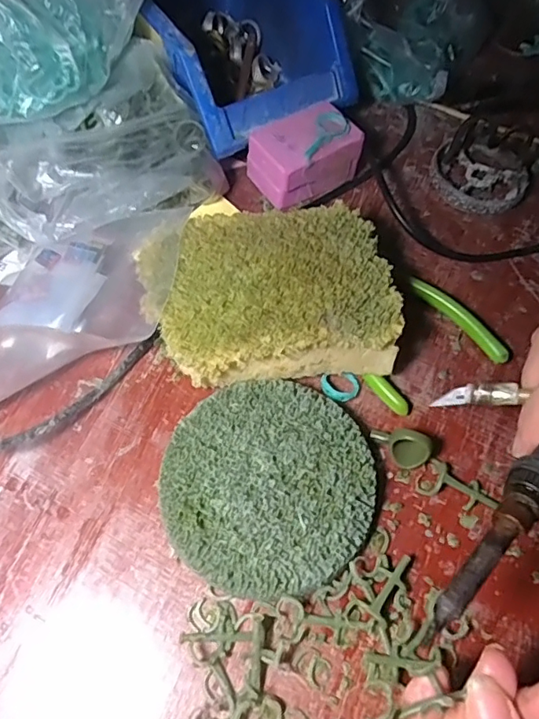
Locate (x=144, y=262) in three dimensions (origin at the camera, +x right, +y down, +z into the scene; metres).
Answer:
(-0.071, -0.055, 0.302)

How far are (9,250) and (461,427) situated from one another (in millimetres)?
293

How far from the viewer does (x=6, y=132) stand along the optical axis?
31.1 centimetres

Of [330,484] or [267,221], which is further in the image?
[267,221]

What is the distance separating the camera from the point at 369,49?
41.1cm

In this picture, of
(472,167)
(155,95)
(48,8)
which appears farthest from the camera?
(472,167)

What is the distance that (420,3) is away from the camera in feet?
1.501

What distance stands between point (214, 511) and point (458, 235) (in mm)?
253

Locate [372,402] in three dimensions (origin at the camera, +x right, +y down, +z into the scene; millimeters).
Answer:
(59, 24, 302)

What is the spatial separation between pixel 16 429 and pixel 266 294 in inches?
5.98

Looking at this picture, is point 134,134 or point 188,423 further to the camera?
point 134,134

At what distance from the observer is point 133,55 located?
34.4 centimetres

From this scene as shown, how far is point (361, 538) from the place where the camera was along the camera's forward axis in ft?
0.820

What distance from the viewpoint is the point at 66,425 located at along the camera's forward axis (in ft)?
0.939

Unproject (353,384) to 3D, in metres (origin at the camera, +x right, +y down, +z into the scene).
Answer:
(0.048, 0.014, 0.303)

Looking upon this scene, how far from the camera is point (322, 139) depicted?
0.345 metres

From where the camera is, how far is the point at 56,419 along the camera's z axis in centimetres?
27.0

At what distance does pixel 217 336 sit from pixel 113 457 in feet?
0.277

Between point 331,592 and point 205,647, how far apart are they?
2.44 inches

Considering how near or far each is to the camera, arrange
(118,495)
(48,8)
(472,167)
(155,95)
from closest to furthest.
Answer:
1. (118,495)
2. (48,8)
3. (155,95)
4. (472,167)

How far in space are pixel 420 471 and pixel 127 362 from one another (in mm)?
171

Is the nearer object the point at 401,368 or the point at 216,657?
the point at 216,657

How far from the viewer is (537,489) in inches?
7.96
